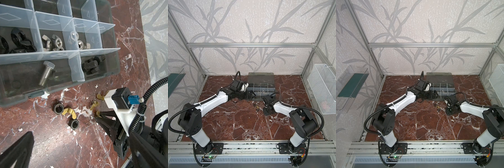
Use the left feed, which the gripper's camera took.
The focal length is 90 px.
> Is the organiser case @ (6, 90) leftwards compared to the claw?
A. No B. Yes
B
> Is the dividers @ (50, 21) leftwards compared to the claw?
A. Yes B. No
A
> What's the image-vertical offset of the dividers @ (50, 21) from the gripper's line in the wrist camera?
A. up: 0.107 metres B. down: 0.107 metres
A
